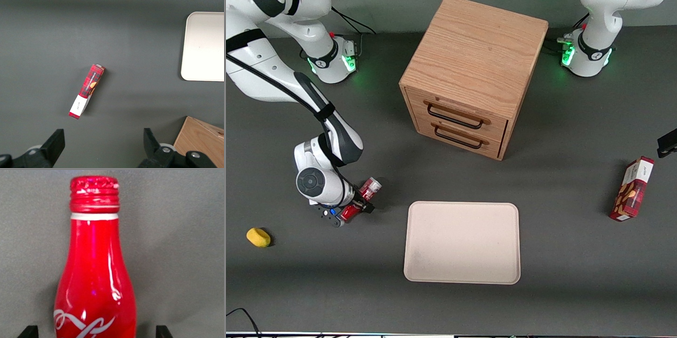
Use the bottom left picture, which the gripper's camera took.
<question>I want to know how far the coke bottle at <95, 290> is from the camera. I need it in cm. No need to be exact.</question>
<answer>11 cm</answer>
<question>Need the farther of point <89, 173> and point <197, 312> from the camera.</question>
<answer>Point <197, 312></answer>
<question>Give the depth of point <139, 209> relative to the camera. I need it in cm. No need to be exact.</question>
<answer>14 cm</answer>
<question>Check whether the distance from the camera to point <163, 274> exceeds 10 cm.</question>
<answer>Yes</answer>
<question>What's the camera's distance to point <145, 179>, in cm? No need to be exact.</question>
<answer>14 cm</answer>
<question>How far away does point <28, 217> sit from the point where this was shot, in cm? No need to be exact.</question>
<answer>14 cm</answer>
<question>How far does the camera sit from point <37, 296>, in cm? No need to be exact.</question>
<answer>15 cm</answer>
